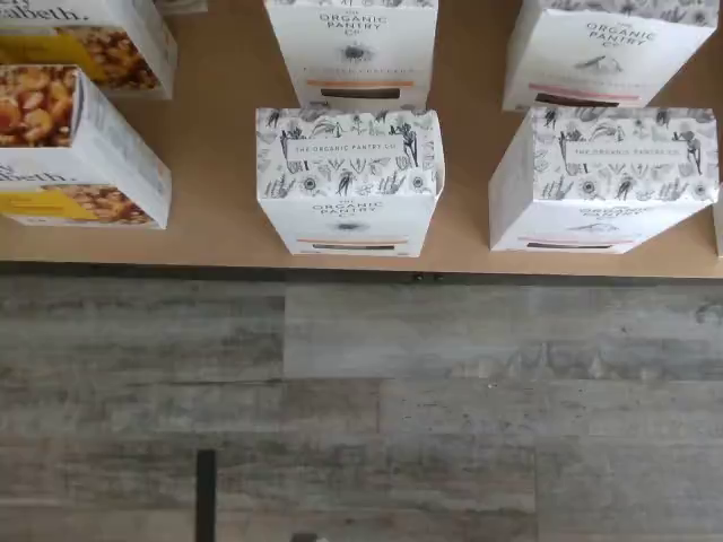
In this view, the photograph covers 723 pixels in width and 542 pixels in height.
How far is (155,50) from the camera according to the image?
59.1 centimetres

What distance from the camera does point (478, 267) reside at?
62.3 cm

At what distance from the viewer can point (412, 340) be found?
2.238ft

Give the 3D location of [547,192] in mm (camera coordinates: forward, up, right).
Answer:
(447, 60, 115)

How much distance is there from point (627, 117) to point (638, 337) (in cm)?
29.8

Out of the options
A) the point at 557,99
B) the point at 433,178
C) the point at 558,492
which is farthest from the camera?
the point at 558,492

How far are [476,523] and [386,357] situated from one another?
0.582ft

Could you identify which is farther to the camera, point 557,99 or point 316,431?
point 316,431

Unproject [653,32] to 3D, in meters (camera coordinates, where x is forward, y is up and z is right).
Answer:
(0.481, 0.176, 0.198)

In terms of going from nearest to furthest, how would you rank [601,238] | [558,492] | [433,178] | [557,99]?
[433,178]
[601,238]
[557,99]
[558,492]

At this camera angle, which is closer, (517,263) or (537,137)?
(537,137)

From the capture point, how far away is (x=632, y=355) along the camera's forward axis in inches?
26.62

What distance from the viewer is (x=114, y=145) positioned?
497 millimetres

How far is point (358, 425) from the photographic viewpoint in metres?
0.667

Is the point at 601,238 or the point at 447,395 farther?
the point at 447,395

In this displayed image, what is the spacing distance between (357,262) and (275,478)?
22.6cm

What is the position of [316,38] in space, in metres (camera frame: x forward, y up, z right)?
(0.514, 0.184, -0.041)

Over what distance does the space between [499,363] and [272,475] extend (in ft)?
0.813

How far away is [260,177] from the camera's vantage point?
44.6cm

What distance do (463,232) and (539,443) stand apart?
219 millimetres

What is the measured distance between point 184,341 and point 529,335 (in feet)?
1.133

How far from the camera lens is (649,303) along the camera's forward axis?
0.686 m

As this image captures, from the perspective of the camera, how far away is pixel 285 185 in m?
0.445
